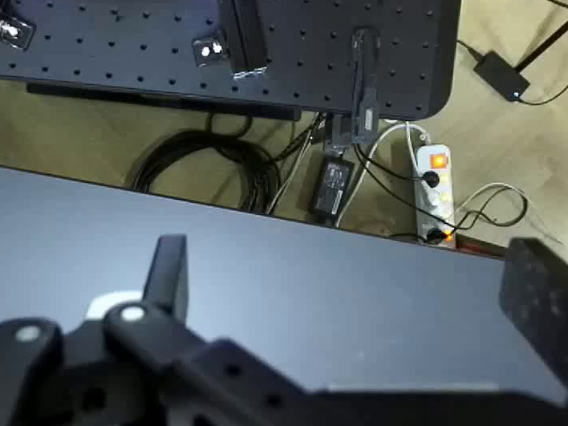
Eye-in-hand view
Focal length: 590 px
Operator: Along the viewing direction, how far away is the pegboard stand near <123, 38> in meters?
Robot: 0.55 m
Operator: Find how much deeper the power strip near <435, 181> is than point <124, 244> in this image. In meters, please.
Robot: 0.85 m
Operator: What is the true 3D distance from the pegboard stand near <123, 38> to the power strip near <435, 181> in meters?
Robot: 1.01 m
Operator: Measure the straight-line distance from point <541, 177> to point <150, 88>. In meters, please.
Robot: 1.19 m
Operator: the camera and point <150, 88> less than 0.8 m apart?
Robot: yes
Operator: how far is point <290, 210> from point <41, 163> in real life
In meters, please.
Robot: 0.59 m
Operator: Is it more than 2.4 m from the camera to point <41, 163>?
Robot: no
